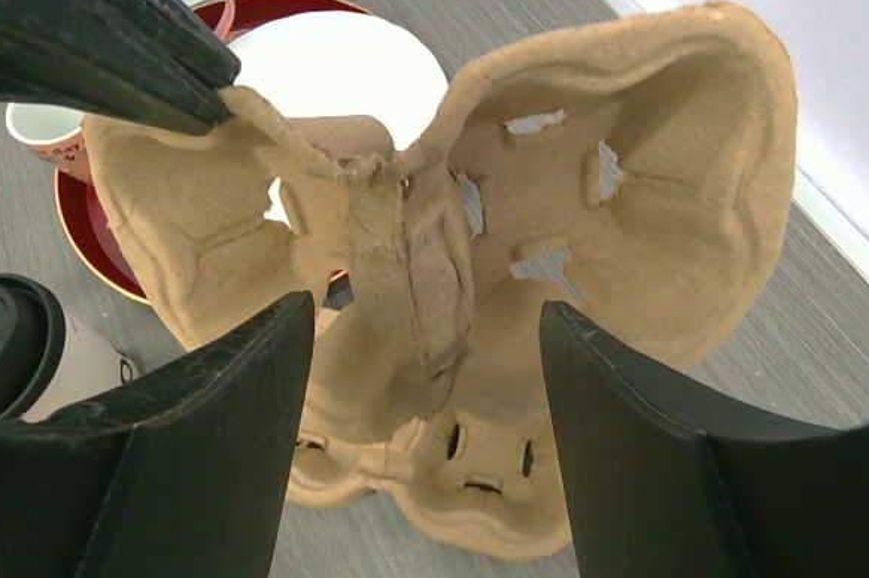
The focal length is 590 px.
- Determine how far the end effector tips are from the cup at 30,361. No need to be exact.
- 25 centimetres
